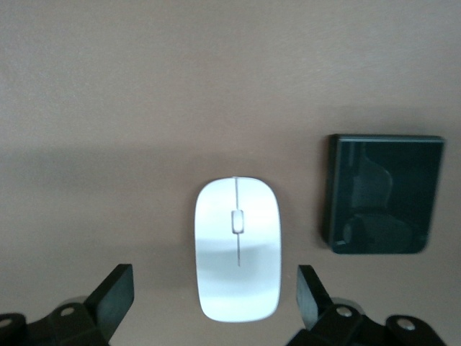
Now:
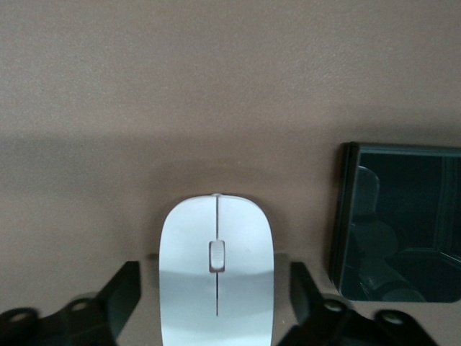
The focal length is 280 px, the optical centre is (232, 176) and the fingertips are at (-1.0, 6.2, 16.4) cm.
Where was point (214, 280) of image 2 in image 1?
[235, 240]
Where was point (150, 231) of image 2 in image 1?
[184, 208]
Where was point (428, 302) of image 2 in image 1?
[399, 254]
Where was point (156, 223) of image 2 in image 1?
[189, 201]
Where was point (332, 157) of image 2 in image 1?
[320, 146]
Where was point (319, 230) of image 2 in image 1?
[313, 202]
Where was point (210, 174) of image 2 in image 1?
[229, 161]
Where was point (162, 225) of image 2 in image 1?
[195, 201]
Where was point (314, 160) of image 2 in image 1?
[307, 148]
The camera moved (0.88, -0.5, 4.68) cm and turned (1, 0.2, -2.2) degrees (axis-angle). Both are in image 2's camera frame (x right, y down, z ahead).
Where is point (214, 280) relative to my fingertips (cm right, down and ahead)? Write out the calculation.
Match in image 1: (235, 240)
Lens distortion: small
Without the rotation = (235, 240) rotated by (-1, -0.2, 2.2) degrees = (231, 245)
Parallax in y = 245 − 280 = -35 px
Pixels from centre = 245 − 176 = 69 px
Depth = (focal length × move down − pixels from centre × move ahead) / parallax = (280 × (-0.5) − 69 × 4.68) / (-35) = (-140 − 322.92) / (-35) = -462.92 / (-35) = 13.2 cm
Right of the camera = (x − centre x) × depth / focal length = (214 − 232) × 13.2 / 280 = -0.8 cm
Down from the camera = (y − centre y) × depth / focal length = (280 − 176) × 13.2 / 280 = 4.9 cm
From the fingertips = (right, down, depth) − fingertips = (-0.8, 4.9, 13.2) − (-1.0, 6.2, 16.4) = (0.2, -1.3, -3.2) cm
Is that point where the fingertips would close? maybe
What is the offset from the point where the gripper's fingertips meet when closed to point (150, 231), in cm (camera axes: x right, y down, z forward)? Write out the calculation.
Match in image 1: (184, 208)
Lens distortion: small
Without the rotation = (184, 208) rotated by (-1, -0.2, 2.2) degrees = (182, 211)
Parallax in x = 182 − 150 = 32 px
Pixels from centre = 182 − 232 = -50 px
Depth = (focal length × move right − pixels from centre × move ahead) / parallax = (280 × 0.88 − (-50) × 4.68) / 32 = (246.4 − (-234)) / 32 = 480.4 / 32 = 15.0 cm
Right of the camera = (x − centre x) × depth / focal length = (150 − 232) × 15.0 / 280 = -4.4 cm
Down from the camera = (y − centre y) × depth / focal length = (231 − 176) × 15.0 / 280 = 2.9 cm
From the fingertips = (right, down, depth) − fingertips = (-4.4, 2.9, 15.0) − (-1.0, 6.2, 16.4) = (-3.4, -3.3, -1.4) cm
Is that point where the fingertips would close? no
